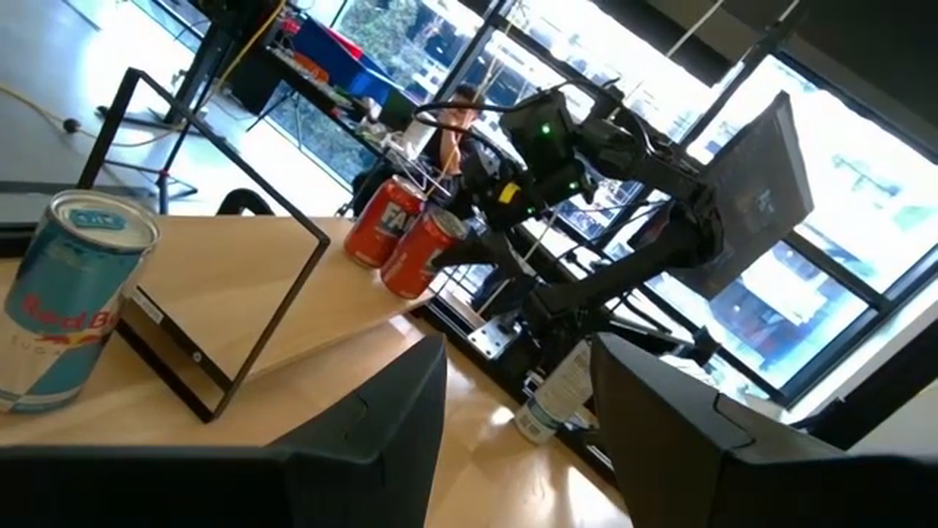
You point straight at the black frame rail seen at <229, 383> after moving 7.4 inches left and 5.5 inches down.
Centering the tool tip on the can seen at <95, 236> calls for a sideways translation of 8.3 inches left.
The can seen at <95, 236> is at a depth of 9.8 inches.
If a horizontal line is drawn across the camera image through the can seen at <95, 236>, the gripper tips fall below it.
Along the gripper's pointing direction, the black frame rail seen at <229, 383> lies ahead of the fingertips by 7.8 inches.
